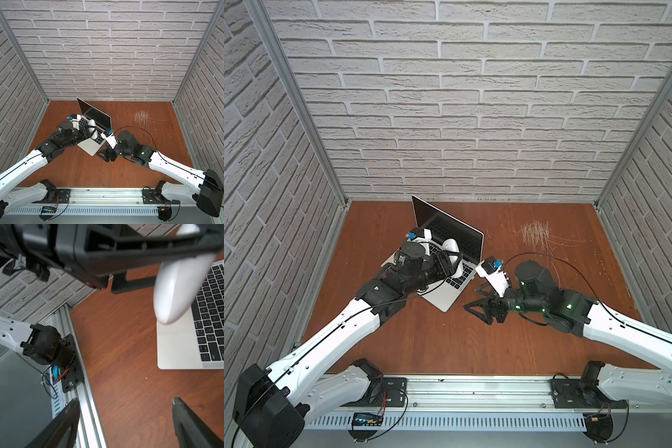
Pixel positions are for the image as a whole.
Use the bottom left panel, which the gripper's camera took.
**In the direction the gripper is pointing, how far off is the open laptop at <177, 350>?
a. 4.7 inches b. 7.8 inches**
b

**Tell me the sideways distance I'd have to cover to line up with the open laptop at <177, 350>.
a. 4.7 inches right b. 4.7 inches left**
a

